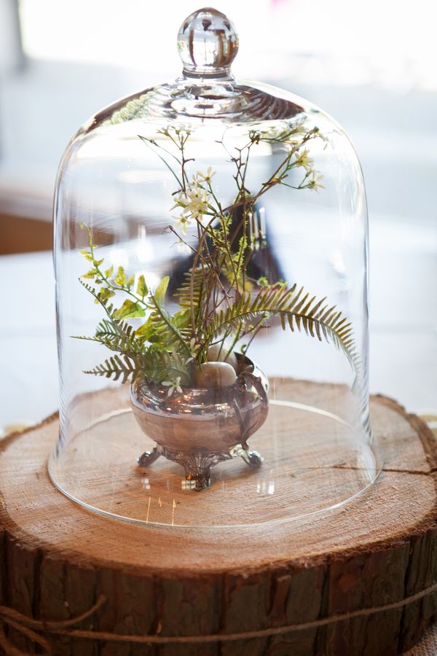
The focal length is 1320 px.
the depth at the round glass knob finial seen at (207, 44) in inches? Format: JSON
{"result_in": 35.1}

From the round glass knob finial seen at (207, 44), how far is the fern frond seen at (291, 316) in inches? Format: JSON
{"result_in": 7.6}

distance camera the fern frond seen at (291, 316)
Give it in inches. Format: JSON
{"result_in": 35.0}

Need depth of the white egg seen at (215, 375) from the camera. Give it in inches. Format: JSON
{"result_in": 34.8}

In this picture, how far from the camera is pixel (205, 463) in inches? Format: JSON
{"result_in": 35.5}

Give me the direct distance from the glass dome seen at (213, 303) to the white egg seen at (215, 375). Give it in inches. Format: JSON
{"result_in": 2.4}

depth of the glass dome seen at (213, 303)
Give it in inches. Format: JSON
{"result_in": 36.2}

